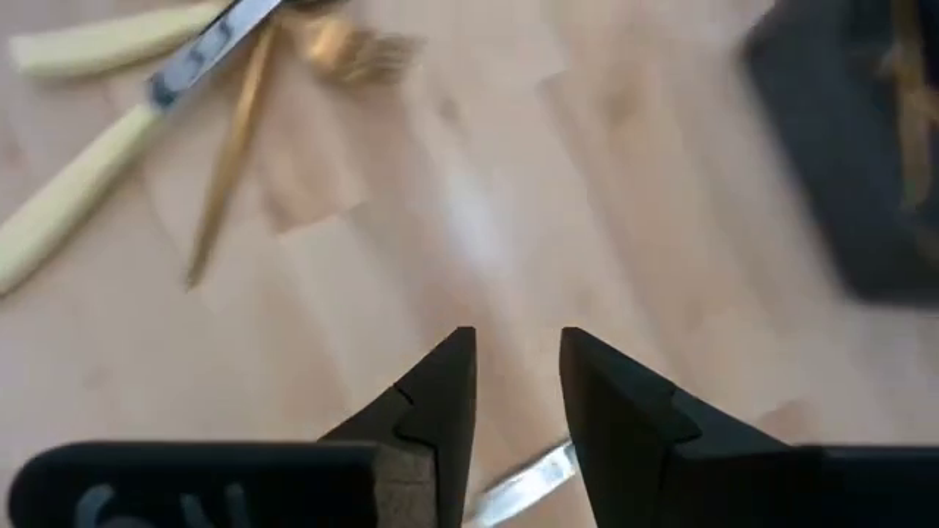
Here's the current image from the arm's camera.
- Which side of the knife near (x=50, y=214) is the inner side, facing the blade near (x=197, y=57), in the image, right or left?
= right
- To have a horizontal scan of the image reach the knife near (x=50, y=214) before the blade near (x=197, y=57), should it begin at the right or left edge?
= left
